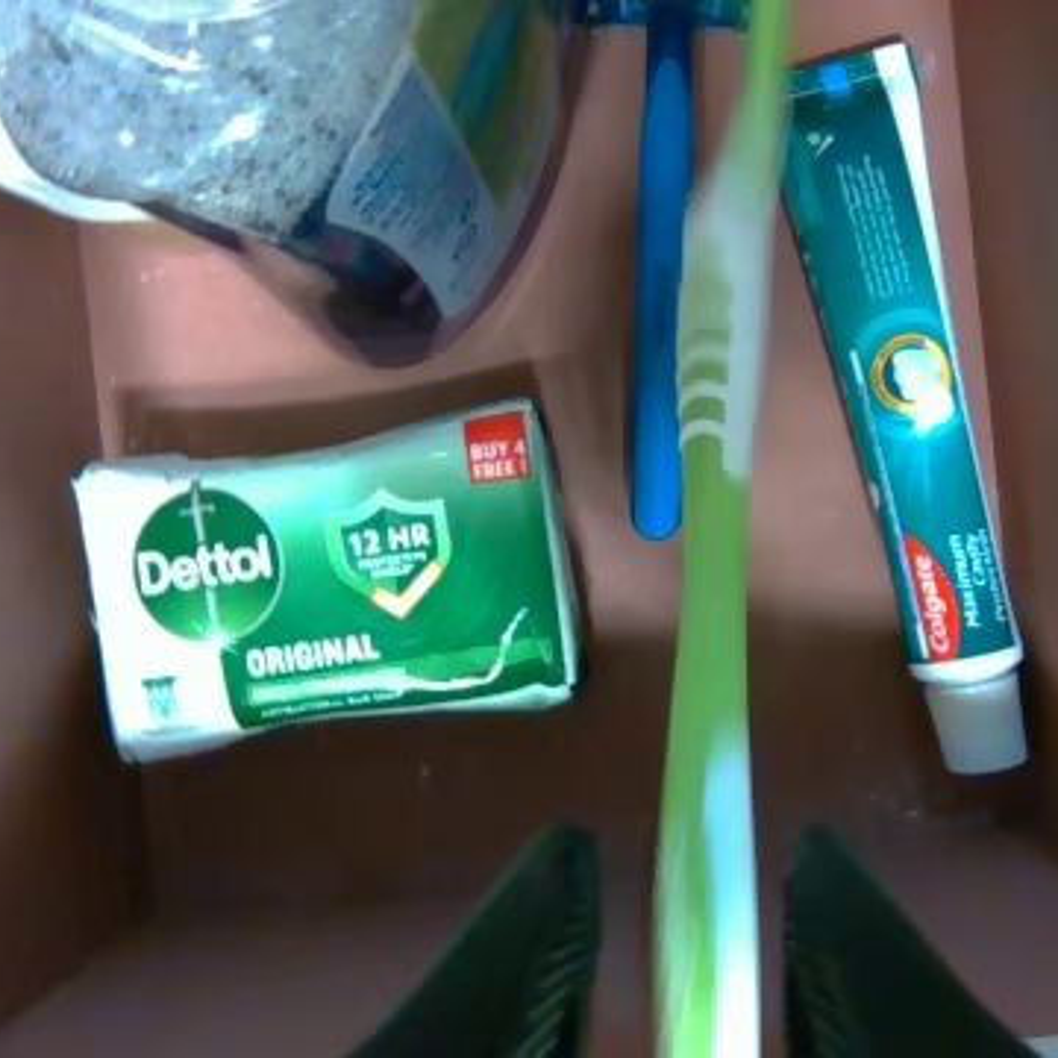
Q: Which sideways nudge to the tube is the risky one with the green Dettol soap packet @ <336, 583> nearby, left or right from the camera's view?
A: left
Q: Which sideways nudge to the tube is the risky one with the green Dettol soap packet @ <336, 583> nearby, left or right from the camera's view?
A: left
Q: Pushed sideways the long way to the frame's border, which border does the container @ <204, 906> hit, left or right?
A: right
